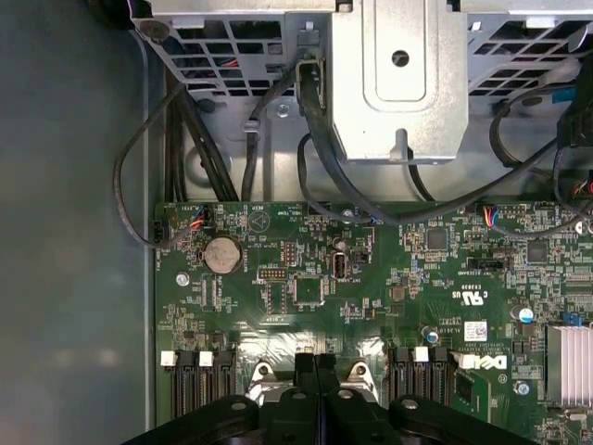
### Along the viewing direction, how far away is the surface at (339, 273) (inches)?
Approximately 7.9 in.

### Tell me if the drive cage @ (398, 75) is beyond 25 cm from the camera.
no

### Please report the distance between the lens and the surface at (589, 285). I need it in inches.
Roughly 8.3 in.

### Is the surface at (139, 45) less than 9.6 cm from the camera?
no

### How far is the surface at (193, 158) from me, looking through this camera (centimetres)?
The depth is 22.6 cm.

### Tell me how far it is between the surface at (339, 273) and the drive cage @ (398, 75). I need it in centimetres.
It comes to 10.7 cm.

